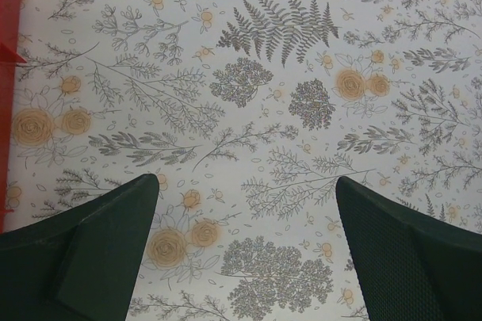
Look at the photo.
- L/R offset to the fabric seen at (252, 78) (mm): right: 6
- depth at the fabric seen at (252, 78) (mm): 363
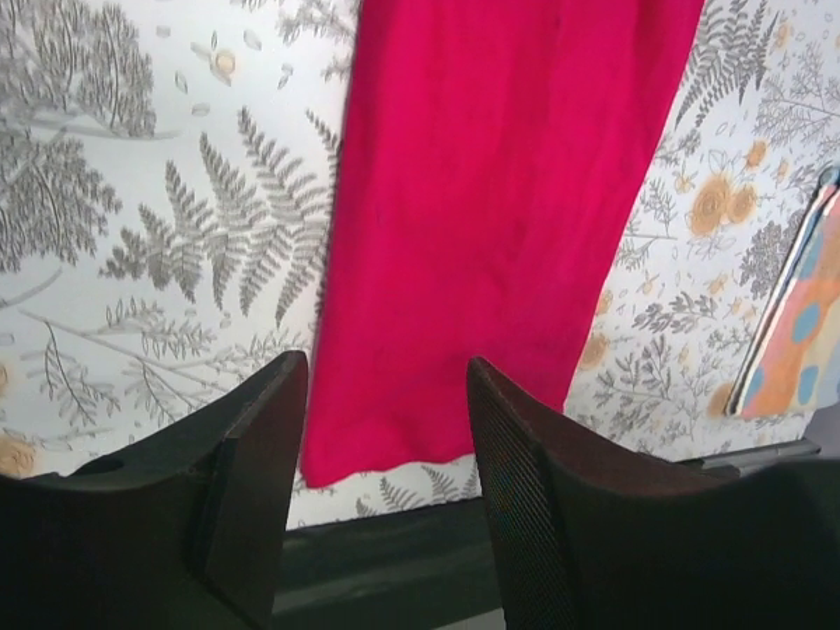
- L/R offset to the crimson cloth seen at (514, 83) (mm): right: 66
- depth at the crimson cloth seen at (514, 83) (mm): 279
